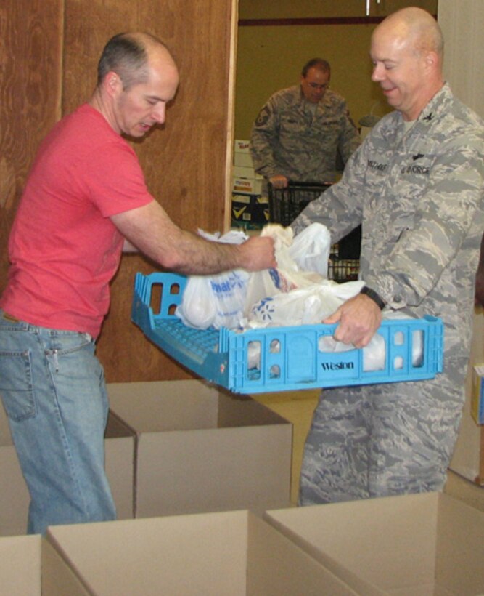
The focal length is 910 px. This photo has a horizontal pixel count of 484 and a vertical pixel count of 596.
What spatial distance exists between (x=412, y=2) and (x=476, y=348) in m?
7.83

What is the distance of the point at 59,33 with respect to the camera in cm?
338

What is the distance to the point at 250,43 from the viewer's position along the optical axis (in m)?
12.0

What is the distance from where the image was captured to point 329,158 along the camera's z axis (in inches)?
255

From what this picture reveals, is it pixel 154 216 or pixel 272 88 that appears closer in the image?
pixel 154 216

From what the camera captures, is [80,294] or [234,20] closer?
[80,294]

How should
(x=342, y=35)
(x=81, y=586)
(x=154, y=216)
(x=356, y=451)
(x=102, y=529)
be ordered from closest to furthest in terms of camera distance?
(x=81, y=586), (x=102, y=529), (x=154, y=216), (x=356, y=451), (x=342, y=35)

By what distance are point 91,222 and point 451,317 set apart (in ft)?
3.41

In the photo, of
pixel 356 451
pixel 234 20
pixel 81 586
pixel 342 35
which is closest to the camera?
pixel 81 586

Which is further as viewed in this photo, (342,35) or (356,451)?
(342,35)

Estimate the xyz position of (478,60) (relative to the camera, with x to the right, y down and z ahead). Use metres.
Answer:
(0.99, -0.99, 3.83)

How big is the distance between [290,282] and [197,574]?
0.85 m

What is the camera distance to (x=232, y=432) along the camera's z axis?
3.07 m

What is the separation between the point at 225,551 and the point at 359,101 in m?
10.2

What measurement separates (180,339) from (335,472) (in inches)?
29.2

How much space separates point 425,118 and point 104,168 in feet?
3.16

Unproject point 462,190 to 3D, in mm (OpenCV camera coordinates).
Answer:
(576, -280, 2387)

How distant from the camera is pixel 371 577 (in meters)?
2.03

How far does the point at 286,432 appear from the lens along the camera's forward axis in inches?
124

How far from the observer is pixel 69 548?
174 centimetres

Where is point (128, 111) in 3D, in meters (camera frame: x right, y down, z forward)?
(-0.29, -0.47, 2.31)

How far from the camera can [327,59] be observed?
1166 cm

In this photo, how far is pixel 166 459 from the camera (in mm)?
3004
